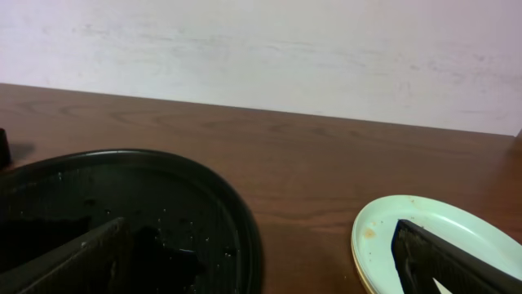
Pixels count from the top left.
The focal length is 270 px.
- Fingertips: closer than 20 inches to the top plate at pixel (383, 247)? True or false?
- true
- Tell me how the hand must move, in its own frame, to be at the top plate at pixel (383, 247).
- 5.3 inches right; 5.8 inches down; 5.6 inches forward
